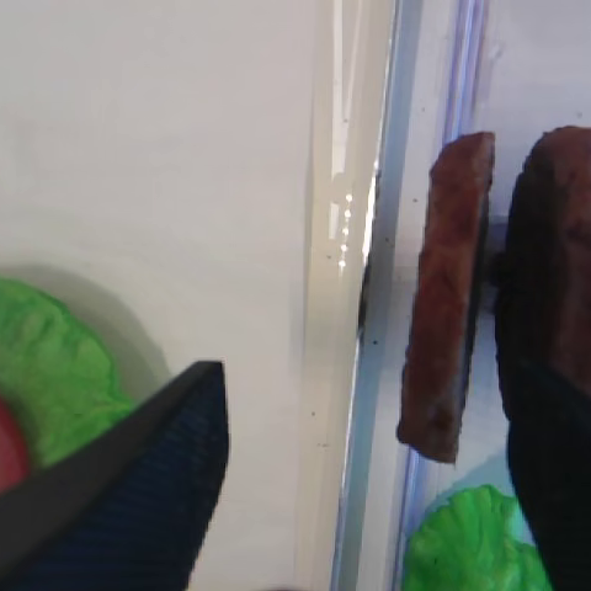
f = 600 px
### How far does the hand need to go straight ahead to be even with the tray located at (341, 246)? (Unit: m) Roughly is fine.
0.10

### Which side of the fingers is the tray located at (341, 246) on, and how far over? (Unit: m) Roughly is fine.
0.01 left

